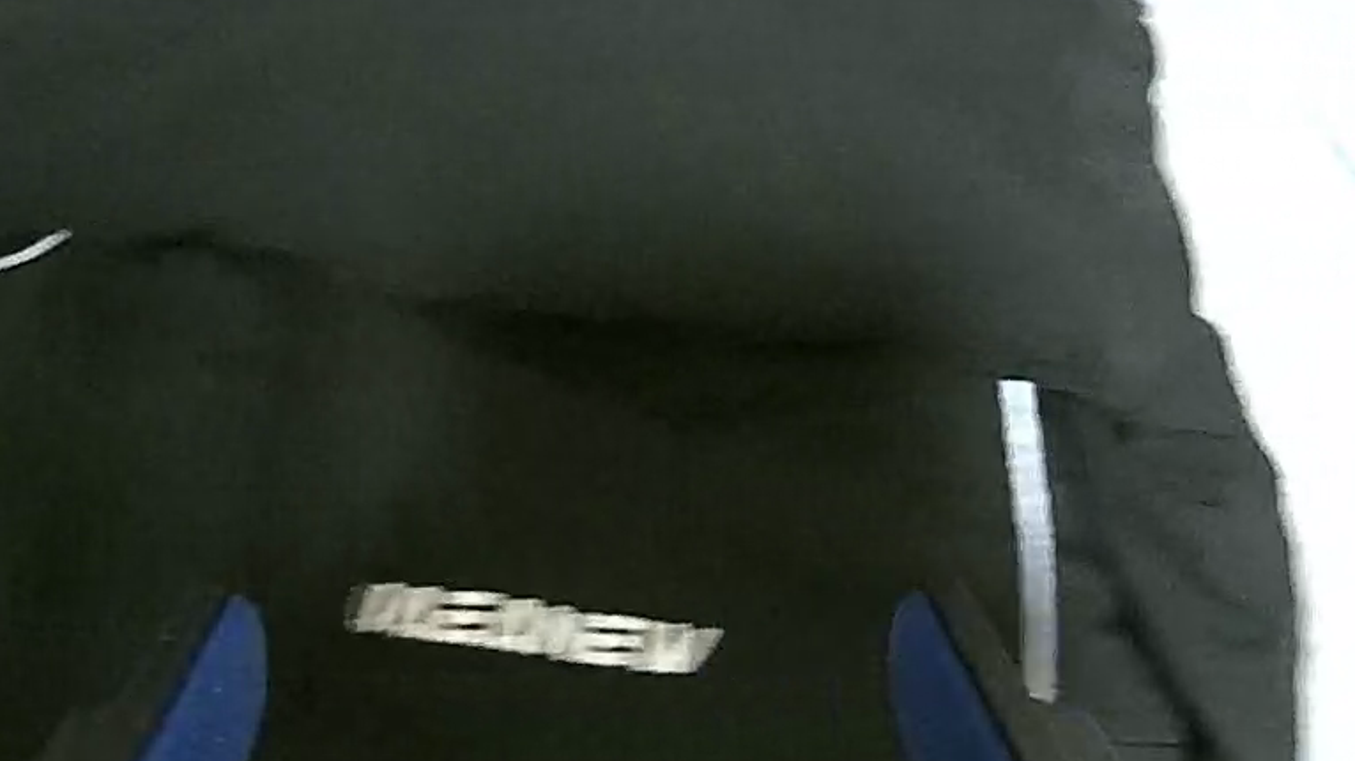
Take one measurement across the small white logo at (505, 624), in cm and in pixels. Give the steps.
True size ≈ 7.2 cm
Endpoints: (351, 601), (710, 655)
Apparent size = √((710 − 351)² + (655 − 601)²) = 363 px
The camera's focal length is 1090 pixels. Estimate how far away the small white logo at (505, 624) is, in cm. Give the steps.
Depth = focal length × true size ÷ apparent size = 1090 × 7.2 ÷ 363 = 21.6 cm
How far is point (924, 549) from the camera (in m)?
0.213
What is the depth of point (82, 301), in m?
0.226
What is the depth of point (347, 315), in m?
0.227
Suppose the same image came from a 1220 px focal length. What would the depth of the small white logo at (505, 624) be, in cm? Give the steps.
Depth = focal length × true size ÷ apparent size = 1220 × 7.2 ÷ 363 = 24.2 cm
